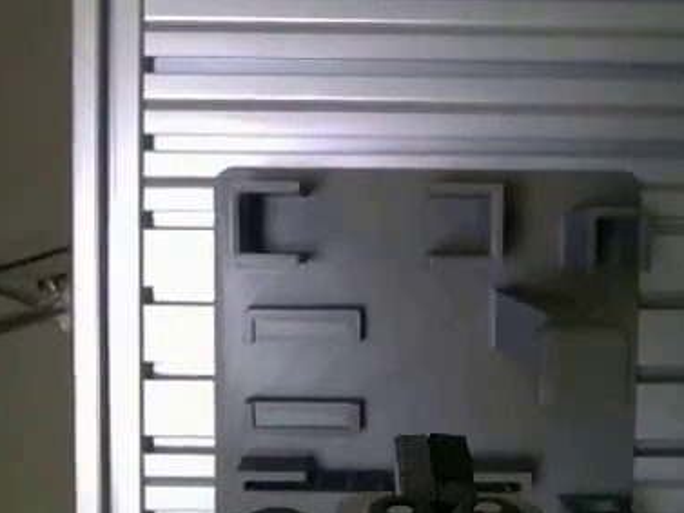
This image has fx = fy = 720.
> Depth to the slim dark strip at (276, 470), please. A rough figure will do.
Around 35 centimeters
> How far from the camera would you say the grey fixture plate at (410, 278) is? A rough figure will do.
Around 36 centimeters
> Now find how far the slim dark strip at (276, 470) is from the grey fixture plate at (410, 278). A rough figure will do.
Around 12 centimeters
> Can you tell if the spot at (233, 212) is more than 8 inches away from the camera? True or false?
True
